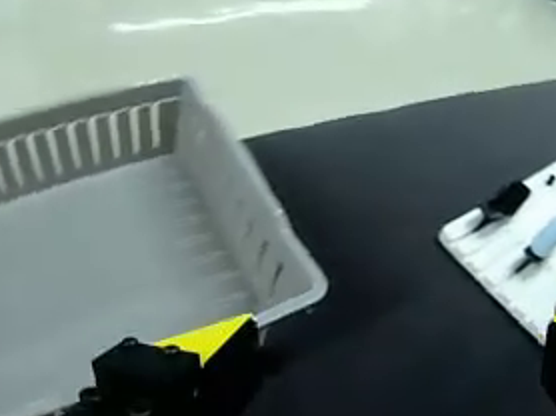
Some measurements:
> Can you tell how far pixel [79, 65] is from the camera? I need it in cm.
191.8 cm
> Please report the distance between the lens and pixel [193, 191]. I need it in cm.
38.9 cm
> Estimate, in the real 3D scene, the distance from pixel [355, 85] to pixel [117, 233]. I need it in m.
1.861 m
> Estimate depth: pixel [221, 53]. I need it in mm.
2104 mm
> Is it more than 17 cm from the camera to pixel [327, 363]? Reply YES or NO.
YES
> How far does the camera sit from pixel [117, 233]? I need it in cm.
34.7 cm
